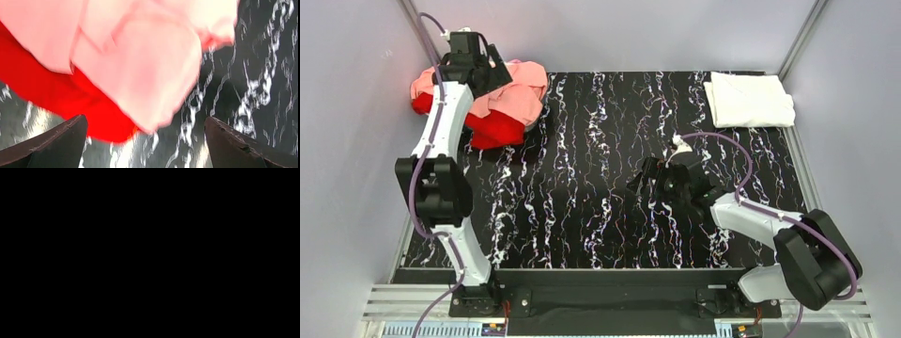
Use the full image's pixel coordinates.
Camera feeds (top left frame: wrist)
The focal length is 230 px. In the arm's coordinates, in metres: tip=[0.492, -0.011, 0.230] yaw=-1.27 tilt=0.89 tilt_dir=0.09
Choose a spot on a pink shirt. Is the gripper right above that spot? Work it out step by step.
Pink shirt: at (137, 28)
Where the gripper would land: (123, 112)
Offset right in the picture: about 0.011 m
Offset up in the picture: about 0.088 m
Picture right, in the arm's axes = (cos(yaw), sin(yaw)) = (cos(-1.27), sin(-1.27)) = (0.296, -0.955)
Picture up, in the arm's axes = (-sin(yaw), cos(yaw)) = (0.955, 0.296)
Move = offset right * picture right + offset up * picture up = 0.011 * (0.296, -0.955) + 0.088 * (0.955, 0.296) = (0.087, 0.016) m
Goal = tip + move = (0.492, -0.011) + (0.087, 0.016) = (0.579, 0.005) m
Distance to move = sqrt(0.087^2 + 0.016^2) = 0.088 m
Lined up (within 0.02 m)? 0.088 >= 0.02, so no
